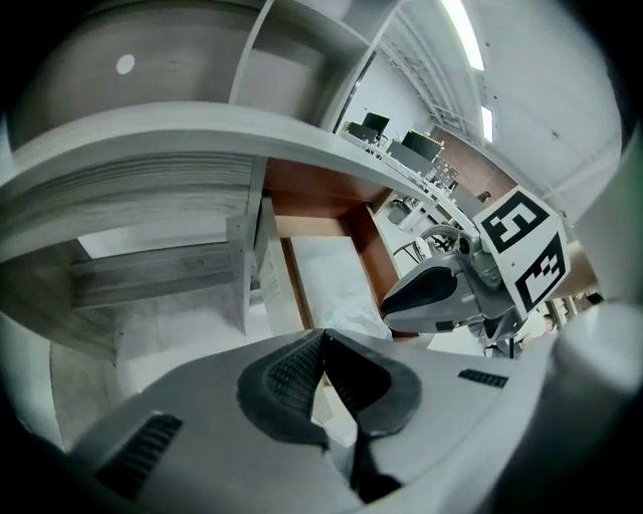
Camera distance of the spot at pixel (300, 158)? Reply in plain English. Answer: Around 8.3 cm.
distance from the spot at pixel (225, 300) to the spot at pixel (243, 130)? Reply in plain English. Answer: My estimate is 76.9 cm.
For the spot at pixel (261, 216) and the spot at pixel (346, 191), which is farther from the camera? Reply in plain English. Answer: The spot at pixel (346, 191) is deeper.
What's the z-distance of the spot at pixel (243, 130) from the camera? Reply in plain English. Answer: Looks like 6.1 cm.
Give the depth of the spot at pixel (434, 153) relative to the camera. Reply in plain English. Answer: Close to 159.4 cm.
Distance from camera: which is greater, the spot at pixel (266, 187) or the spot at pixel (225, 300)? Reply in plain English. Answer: The spot at pixel (225, 300) is the farther one.
